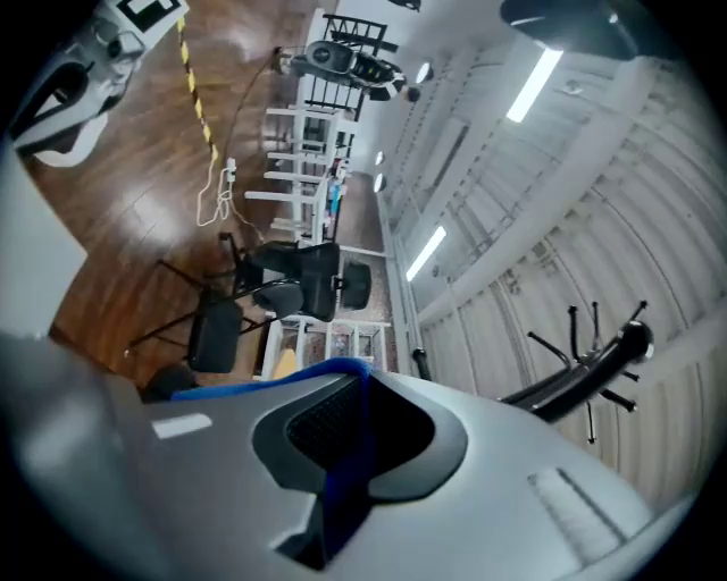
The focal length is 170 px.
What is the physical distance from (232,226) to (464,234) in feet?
10.419

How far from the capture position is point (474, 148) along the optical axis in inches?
83.84

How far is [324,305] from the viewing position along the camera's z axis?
1.086 meters

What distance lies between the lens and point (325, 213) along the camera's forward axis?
207.7 centimetres

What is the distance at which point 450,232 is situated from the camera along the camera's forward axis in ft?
9.797

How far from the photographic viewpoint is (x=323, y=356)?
2878mm

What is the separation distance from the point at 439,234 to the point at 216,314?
2622 millimetres

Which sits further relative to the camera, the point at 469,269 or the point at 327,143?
the point at 469,269

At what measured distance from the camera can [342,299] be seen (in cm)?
105.0

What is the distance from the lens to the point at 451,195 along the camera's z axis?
114.99 inches

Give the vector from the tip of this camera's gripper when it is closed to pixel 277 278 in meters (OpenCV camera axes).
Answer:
(-0.598, -0.115, 0.992)

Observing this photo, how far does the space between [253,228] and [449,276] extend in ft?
10.052

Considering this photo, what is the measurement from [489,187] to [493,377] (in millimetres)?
2681

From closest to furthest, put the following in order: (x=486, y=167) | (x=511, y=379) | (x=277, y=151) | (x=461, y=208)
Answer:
1. (x=511, y=379)
2. (x=277, y=151)
3. (x=486, y=167)
4. (x=461, y=208)

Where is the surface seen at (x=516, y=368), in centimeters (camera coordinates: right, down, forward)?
(170.3, 91.8, 148.2)

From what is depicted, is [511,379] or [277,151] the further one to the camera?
[277,151]

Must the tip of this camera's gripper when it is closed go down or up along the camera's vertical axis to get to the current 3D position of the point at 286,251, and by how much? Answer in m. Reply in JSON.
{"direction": "up", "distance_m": 0.319}

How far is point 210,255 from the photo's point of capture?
101.4 cm

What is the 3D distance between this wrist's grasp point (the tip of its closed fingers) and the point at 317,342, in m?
3.156

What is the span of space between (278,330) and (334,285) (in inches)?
85.14

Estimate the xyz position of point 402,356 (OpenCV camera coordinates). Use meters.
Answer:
(0.718, 1.373, 3.234)

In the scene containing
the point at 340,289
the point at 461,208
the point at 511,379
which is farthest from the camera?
the point at 461,208

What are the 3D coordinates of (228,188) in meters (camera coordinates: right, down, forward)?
(-1.103, -0.794, 1.050)

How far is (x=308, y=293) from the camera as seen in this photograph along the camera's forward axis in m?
1.109

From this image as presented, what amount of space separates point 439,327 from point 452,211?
2226 mm

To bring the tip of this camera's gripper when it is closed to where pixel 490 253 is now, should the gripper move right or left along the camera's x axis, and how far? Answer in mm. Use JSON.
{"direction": "right", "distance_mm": 1455}

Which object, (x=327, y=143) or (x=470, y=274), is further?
(x=470, y=274)
